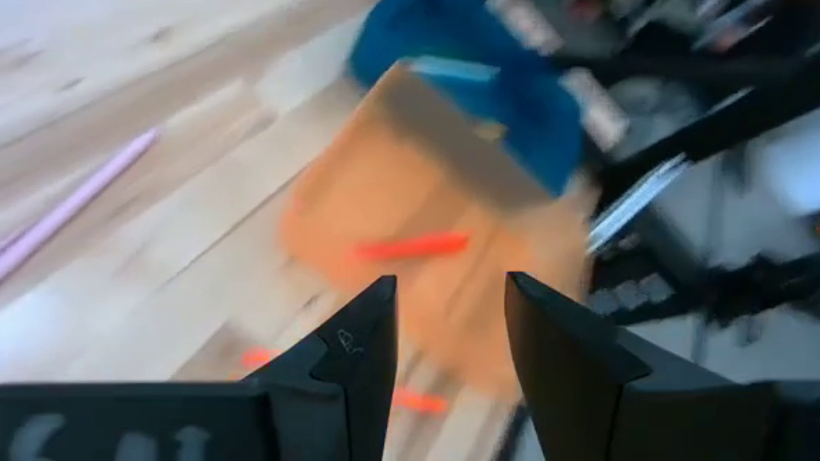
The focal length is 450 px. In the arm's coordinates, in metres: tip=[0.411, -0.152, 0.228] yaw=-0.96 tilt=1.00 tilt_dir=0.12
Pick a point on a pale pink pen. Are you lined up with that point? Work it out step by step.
Pale pink pen: at (24, 243)
Spot straight below the gripper: (202, 388)
Error right in the image ≈ -0.109 m
Error up in the image ≈ 0.069 m
Image right, in the arm's axes = (cos(yaw), sin(yaw)) = (cos(-0.96), sin(-0.96)) = (0.574, -0.819)
Image up, in the arm's axes = (-sin(yaw), cos(yaw)) = (0.819, 0.574)
Move = error right × image right + error up × image up = -0.109 × (0.574, -0.819) + 0.069 × (0.819, 0.574) = (-0.006, 0.129) m
Target = tip + move = (0.411, -0.152) + (-0.006, 0.129) = (0.405, -0.023) m
Distance to move = √((-0.006)² + 0.129²) = 0.129 m
Lined up (within 0.02 m)? 0.129 ≥ 0.02, so no
